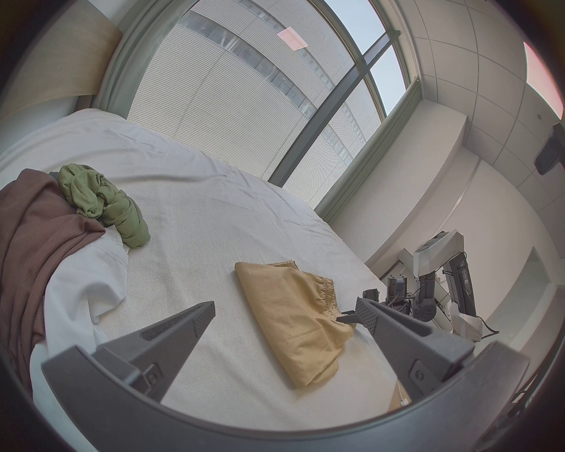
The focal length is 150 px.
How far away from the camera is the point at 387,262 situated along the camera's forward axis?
211.8 cm

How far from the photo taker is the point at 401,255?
1.888 meters

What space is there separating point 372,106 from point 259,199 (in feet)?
6.498

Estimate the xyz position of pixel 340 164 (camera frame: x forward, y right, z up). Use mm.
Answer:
(1766, 736, 771)

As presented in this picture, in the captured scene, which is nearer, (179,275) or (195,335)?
(195,335)

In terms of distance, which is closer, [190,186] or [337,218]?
[190,186]

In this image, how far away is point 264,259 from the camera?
1.328 feet

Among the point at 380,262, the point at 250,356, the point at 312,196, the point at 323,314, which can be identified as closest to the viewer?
the point at 250,356

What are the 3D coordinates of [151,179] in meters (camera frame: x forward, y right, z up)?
(0.341, -0.373, 0.135)

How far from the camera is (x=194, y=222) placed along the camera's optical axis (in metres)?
0.341

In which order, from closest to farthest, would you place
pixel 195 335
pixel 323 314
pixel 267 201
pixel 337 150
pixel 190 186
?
pixel 195 335 < pixel 323 314 < pixel 190 186 < pixel 267 201 < pixel 337 150

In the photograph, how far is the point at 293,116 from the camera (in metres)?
1.211

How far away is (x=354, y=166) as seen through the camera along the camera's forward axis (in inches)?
67.54

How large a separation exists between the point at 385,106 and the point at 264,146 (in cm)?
192.2

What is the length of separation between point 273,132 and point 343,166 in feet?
3.427

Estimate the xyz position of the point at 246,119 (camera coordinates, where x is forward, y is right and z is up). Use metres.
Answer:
(1.039, -0.281, 0.844)

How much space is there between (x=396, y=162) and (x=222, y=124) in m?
2.161

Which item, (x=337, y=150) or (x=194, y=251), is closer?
(x=194, y=251)

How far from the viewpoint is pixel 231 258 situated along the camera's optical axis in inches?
13.01

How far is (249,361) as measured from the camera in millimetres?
176

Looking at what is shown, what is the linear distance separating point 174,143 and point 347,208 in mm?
2079

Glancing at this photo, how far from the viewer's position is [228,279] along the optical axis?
28.2 cm

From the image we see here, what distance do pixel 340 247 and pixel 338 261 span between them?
0.306m
